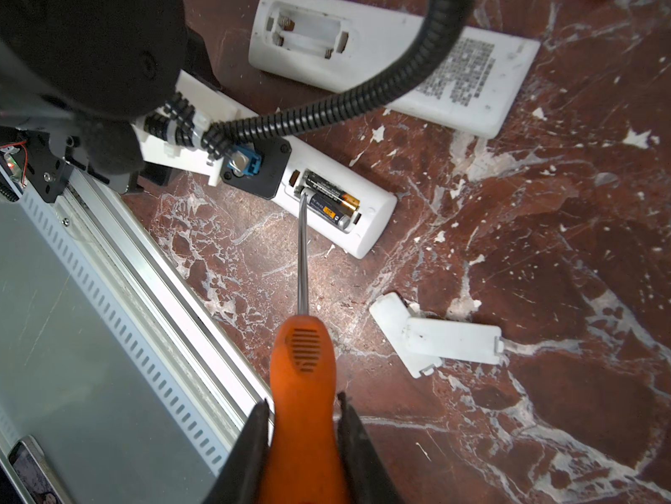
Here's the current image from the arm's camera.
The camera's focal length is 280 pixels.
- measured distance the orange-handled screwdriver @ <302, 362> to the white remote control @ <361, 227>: 12.7 cm.
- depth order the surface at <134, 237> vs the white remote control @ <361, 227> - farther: The surface at <134, 237>.
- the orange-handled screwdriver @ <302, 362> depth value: 9.0 cm.
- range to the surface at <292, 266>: 24.5 cm.
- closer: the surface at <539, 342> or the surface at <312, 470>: The surface at <312, 470>.
